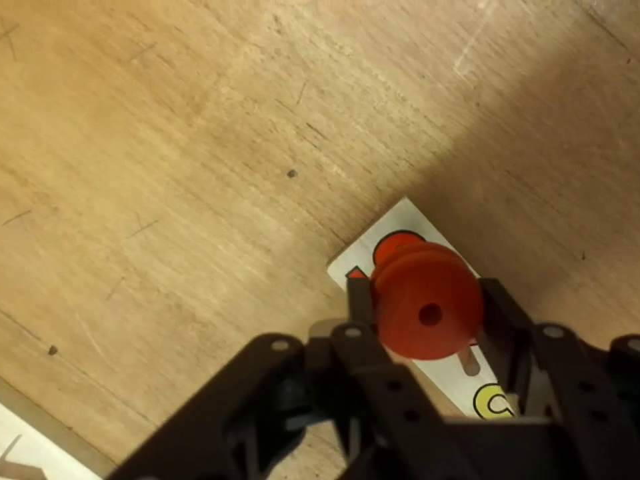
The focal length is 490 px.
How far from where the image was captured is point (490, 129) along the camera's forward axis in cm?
22.5

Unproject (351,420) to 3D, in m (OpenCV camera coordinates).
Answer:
(0.007, 0.040, 0.107)

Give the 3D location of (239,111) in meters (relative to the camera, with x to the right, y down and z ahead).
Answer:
(-0.038, -0.061, 0.236)

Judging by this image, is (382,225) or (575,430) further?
(382,225)

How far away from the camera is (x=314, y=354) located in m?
0.124

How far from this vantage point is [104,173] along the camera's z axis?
0.250 m

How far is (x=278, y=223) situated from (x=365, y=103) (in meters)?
0.072

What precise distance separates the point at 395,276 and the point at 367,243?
0.286ft

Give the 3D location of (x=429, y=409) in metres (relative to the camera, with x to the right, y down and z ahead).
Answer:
(0.020, 0.031, 0.089)

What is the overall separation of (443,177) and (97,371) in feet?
0.709

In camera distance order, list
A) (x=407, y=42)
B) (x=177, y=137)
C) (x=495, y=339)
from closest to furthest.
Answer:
1. (x=495, y=339)
2. (x=407, y=42)
3. (x=177, y=137)

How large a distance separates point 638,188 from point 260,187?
0.587ft

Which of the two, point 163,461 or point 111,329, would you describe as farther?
point 111,329

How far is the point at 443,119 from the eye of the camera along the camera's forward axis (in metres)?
0.226

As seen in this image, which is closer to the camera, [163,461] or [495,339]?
[163,461]

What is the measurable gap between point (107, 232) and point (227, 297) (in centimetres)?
7.0

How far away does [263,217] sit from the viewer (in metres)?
0.247

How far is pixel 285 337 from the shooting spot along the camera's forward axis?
4.77 inches

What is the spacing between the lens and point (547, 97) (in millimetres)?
219

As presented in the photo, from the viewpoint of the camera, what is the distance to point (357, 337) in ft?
0.403

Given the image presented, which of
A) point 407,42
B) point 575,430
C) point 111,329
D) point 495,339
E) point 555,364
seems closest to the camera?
point 575,430

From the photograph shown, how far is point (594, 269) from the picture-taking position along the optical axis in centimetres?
23.5

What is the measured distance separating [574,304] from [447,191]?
0.086 meters
